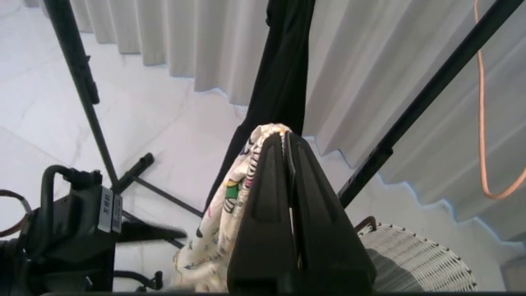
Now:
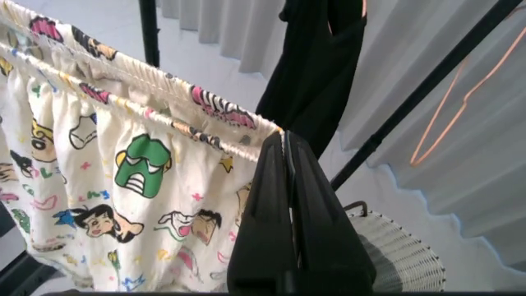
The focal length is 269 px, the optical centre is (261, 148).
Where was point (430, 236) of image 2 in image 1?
[427, 224]
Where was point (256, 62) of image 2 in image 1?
[210, 78]
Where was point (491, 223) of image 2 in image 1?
[482, 198]
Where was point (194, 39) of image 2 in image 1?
[138, 62]
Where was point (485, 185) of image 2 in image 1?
[471, 163]
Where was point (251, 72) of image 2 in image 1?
[208, 89]
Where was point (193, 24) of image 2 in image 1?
[134, 46]
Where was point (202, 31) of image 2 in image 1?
[145, 53]
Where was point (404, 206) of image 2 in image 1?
[395, 199]
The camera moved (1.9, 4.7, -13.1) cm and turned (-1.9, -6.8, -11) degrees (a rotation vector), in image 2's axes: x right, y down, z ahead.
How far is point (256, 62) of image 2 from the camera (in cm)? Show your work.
In image 1: (210, 78)
Lens distortion: small
Without the rotation = (210, 78) rotated by (1.9, 6.8, 11) degrees = (257, 64)
Disparity in y = 64 − 62 = 2 px, too small to triangulate
Depth ≈ 163.1 cm
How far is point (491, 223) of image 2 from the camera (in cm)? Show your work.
In image 1: (482, 198)
Lens distortion: small
Without the rotation = (482, 198) rotated by (1.9, 6.8, 11) degrees = (524, 243)
Disparity in x = 524 − 491 = 33 px
Pixels from centre = 524 − 261 = 263 px
Depth = (focal length × move right − pixels from centre × move ahead) ÷ disparity = (269 × 1.9 − 263 × (-13.1)) ÷ 33 = (511.1 − (-3445.3)) ÷ 33 = 3956.4 ÷ 33 = 119.9 cm
